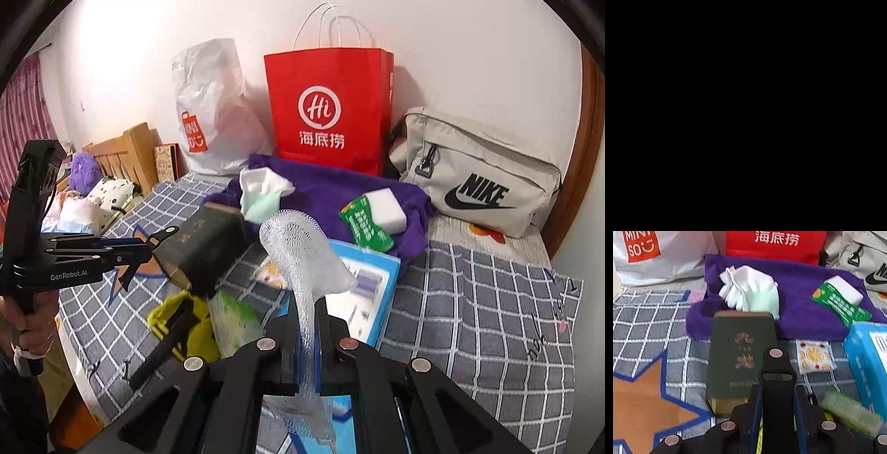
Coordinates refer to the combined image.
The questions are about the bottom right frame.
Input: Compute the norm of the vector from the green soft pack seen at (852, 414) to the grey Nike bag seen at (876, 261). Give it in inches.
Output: 16 in
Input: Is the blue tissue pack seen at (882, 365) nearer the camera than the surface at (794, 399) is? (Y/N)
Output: N
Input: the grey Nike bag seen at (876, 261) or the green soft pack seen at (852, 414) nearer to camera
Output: the green soft pack
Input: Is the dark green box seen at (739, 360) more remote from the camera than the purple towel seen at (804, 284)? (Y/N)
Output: N
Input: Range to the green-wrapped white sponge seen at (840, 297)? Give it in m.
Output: 0.33 m
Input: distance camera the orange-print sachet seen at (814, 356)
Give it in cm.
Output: 27 cm
